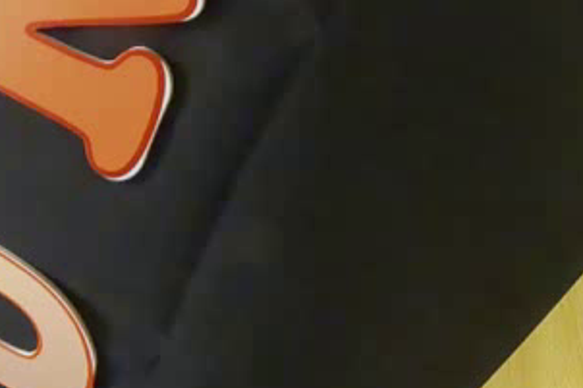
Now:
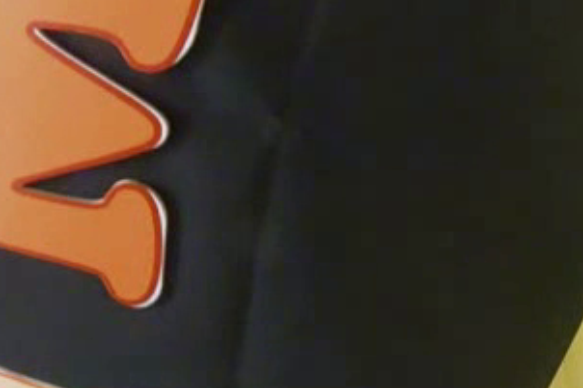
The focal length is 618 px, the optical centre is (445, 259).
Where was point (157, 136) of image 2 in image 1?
[189, 9]
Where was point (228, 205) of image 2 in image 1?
[238, 95]
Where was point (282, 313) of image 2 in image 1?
[254, 226]
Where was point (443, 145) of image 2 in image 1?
[471, 94]
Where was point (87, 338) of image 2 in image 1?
[49, 202]
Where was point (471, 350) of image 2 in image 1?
[430, 310]
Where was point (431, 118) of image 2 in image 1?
[469, 65]
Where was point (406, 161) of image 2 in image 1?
[430, 100]
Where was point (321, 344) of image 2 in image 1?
[282, 267]
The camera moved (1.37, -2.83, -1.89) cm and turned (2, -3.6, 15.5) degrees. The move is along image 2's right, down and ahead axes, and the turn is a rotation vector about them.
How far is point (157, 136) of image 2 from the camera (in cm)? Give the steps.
Same point in image 1: (189, 9)
Lens distortion: too large to triangulate
Depth ≈ 42.3 cm
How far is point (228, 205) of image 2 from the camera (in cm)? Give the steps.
Same point in image 1: (238, 95)
Lens distortion: too large to triangulate
Depth ≈ 46.4 cm
